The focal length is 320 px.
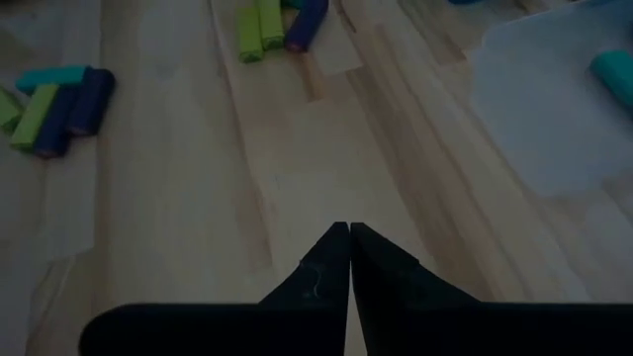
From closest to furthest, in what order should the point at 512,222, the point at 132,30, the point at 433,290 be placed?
the point at 433,290
the point at 512,222
the point at 132,30

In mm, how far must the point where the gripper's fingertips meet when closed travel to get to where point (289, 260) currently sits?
138

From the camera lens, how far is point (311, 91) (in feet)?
1.015

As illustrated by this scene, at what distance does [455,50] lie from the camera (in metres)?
0.317

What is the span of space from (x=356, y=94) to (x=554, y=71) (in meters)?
0.183

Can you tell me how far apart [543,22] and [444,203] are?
0.235m

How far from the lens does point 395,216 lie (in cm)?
24.5

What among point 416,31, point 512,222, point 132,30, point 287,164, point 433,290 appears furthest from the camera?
point 132,30

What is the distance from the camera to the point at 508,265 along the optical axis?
0.221 meters

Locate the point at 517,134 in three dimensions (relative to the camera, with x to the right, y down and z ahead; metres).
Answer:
(0.166, -0.038, 0.267)

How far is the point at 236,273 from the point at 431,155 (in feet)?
0.592

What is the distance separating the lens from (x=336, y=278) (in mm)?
65

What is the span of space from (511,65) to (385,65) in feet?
0.389

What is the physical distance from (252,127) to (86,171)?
0.157 m

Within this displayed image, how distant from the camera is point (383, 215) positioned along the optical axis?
9.69 inches

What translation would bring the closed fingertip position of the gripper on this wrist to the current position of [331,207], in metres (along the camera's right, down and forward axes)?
(-0.001, 0.003, 0.144)

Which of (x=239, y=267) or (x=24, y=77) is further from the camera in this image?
(x=24, y=77)

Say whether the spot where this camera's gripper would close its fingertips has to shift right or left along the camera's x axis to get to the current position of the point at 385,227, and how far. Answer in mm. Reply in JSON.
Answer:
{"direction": "right", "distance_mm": 38}

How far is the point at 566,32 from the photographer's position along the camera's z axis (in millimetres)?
311

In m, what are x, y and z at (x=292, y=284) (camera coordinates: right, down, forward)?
(-0.006, 0.021, 0.063)

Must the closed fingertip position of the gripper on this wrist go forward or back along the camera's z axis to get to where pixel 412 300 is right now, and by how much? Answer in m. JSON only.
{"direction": "back", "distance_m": 0.052}

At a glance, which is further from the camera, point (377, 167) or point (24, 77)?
point (24, 77)

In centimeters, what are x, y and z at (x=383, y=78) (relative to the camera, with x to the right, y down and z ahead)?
(6.1, -9.8, 30.8)

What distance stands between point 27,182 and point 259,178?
0.219 meters

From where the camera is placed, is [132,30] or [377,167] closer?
[377,167]

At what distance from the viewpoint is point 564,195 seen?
24.0 cm

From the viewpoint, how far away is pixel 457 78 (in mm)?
301
